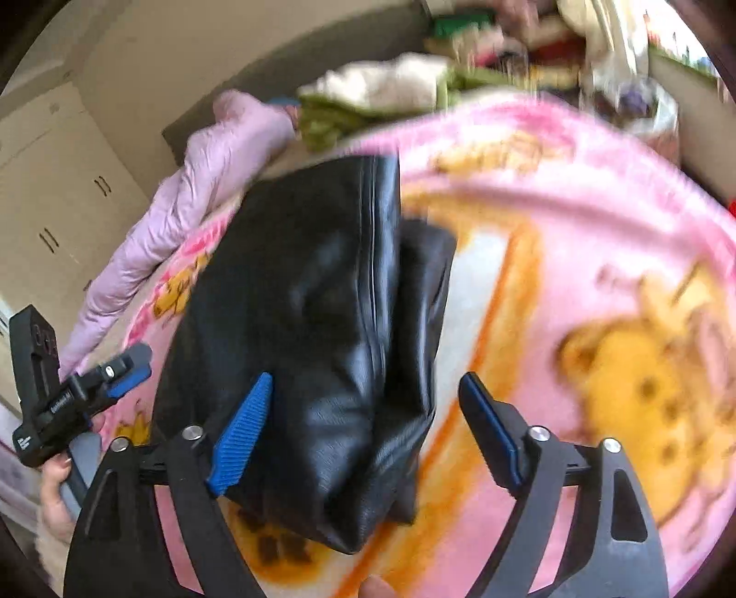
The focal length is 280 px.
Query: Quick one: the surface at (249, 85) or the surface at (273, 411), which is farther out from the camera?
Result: The surface at (249, 85), it's more distant.
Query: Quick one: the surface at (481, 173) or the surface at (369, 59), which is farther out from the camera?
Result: The surface at (369, 59), it's more distant.
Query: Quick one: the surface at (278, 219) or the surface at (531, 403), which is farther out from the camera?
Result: The surface at (278, 219), it's more distant.
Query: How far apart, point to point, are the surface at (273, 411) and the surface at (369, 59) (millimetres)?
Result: Estimated: 1976 millimetres.
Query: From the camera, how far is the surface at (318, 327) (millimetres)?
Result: 140 millimetres or so.
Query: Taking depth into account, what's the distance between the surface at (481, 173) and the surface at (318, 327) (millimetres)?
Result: The distance is about 313 millimetres.
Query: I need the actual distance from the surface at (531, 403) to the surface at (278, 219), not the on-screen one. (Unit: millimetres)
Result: They're about 220 millimetres apart.
